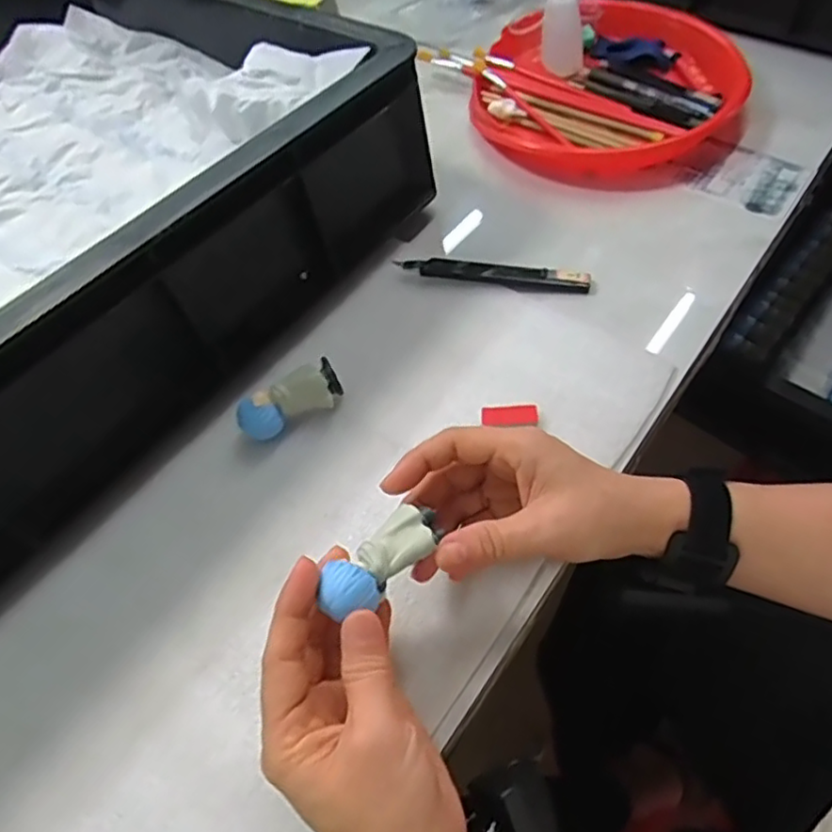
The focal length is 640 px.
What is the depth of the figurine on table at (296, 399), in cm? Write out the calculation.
Edge pixels: (239, 428), (337, 376)
Real span ≈ 6.7 cm
Apparent span = √((337 - 239)² + (428 - 376)²) = 111 px
Depth = focal length × real span / apparent span = 640 × 6.7 / 111 = 38.6 cm
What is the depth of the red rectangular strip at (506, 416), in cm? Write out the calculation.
Edge pixels: (480, 416), (539, 414)
Real span ≈ 3.6 cm
Apparent span = √((539 - 480)² + (416 - 414)²) = 59 px
Depth = focal length × real span / apparent span = 640 × 3.6 / 59 = 39.1 cm
